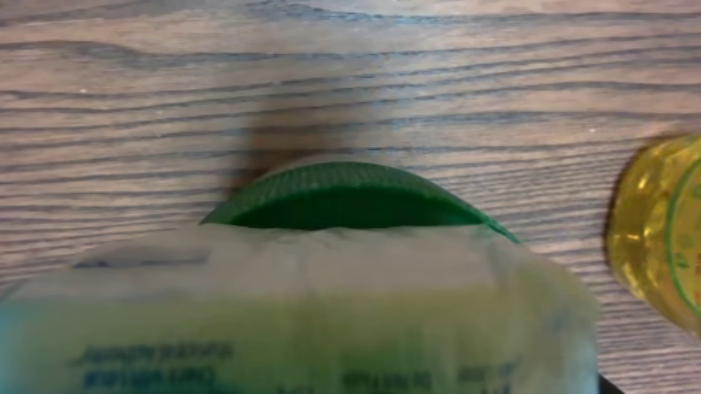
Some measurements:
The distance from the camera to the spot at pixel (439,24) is 143 millimeters.
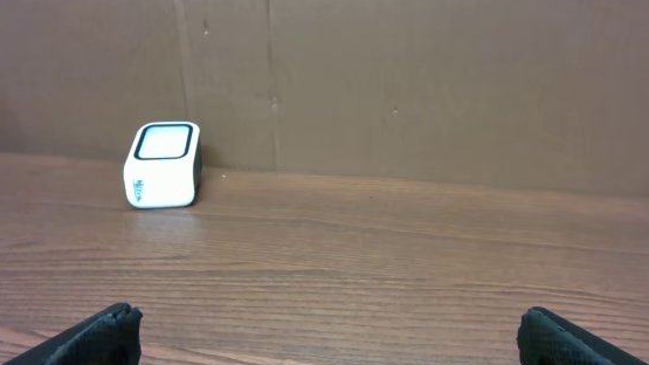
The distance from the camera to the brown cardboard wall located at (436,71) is 551 millimeters.
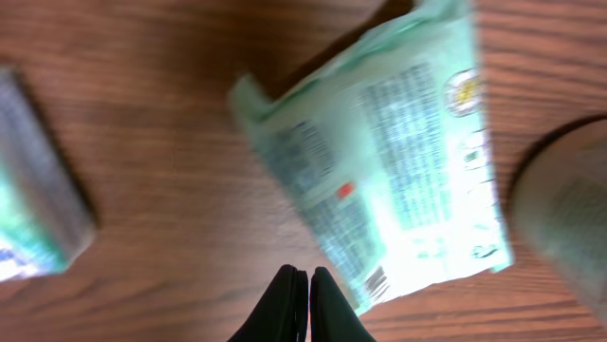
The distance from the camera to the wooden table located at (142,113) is 116 millimeters.
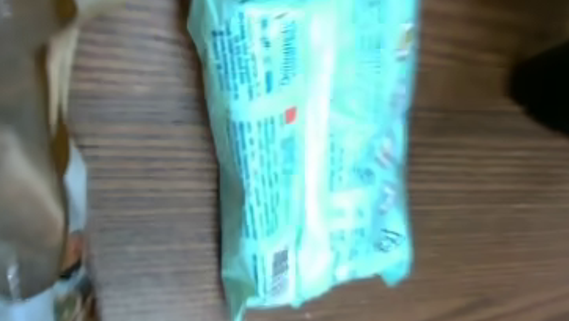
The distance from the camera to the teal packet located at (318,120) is 164 millimeters.
